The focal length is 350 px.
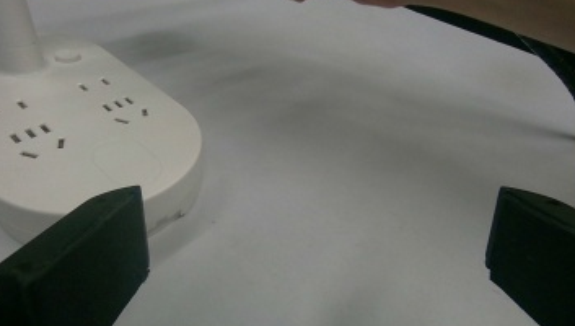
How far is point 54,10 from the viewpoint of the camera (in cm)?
33.6

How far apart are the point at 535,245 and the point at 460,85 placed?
34.0 centimetres

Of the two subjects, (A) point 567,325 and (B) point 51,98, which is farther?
(B) point 51,98

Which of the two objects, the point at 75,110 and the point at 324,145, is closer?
the point at 75,110

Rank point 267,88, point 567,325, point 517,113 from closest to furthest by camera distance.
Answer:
point 567,325
point 267,88
point 517,113

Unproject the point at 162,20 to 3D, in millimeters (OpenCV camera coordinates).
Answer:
(-127, -144, 360)

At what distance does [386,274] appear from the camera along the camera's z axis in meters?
0.18

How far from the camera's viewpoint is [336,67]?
347 millimetres

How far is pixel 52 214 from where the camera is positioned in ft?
0.44

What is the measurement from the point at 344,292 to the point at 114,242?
0.12 metres

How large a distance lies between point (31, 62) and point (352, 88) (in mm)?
237

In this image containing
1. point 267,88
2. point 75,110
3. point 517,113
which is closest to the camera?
point 75,110

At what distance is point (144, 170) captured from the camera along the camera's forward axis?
0.16 m

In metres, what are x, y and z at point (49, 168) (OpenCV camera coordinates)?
(-0.102, 0.002, 0.150)

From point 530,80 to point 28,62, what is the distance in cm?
47.5

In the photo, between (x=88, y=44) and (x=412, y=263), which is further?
(x=88, y=44)

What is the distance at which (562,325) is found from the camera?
6.5 cm

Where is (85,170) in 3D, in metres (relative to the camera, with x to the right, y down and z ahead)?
(-0.089, 0.003, 0.153)

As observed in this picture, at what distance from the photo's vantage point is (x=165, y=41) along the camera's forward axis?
32.5 cm

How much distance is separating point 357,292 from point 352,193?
68 millimetres

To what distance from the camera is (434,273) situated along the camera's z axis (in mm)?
184

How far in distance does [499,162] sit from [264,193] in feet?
0.63

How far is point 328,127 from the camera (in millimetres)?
267
